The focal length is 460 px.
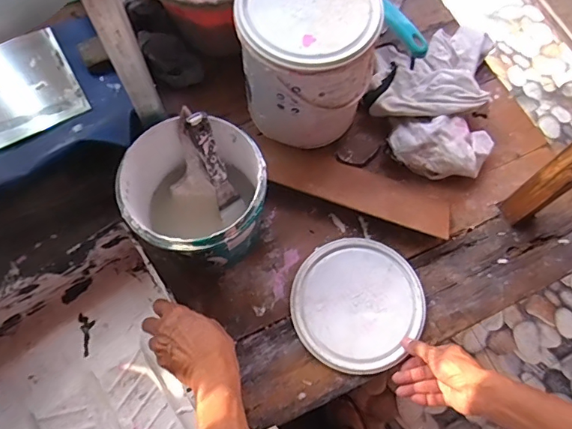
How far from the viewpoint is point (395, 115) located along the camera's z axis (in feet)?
2.393

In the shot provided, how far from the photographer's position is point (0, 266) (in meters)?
0.664

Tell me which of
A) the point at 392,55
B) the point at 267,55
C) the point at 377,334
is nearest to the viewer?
the point at 267,55

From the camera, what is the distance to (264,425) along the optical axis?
23.10 inches

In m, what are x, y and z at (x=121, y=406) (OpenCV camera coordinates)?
(-0.197, 0.231, 0.558)

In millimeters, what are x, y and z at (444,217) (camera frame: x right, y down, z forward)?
(234, 5, 668)

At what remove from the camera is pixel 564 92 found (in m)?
1.727

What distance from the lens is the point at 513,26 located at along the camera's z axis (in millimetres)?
1861

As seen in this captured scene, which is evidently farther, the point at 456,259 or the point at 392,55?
the point at 392,55

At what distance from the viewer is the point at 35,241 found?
671mm

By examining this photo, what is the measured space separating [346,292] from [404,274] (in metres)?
0.087

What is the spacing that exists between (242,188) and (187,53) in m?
0.269

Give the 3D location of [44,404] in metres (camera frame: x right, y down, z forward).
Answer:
(-0.299, 0.236, 0.578)

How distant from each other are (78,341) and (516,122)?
0.738 m

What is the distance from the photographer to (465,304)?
0.644 m

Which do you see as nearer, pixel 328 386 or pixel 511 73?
pixel 328 386

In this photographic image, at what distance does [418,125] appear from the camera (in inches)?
27.74

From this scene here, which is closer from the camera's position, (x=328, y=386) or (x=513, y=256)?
(x=328, y=386)

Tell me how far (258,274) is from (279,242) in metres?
0.057

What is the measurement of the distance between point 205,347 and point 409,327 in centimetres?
28.8

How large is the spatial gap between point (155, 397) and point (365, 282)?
309mm

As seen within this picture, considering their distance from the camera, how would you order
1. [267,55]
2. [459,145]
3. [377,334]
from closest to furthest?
1. [267,55]
2. [377,334]
3. [459,145]

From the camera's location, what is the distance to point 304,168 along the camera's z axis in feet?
2.293
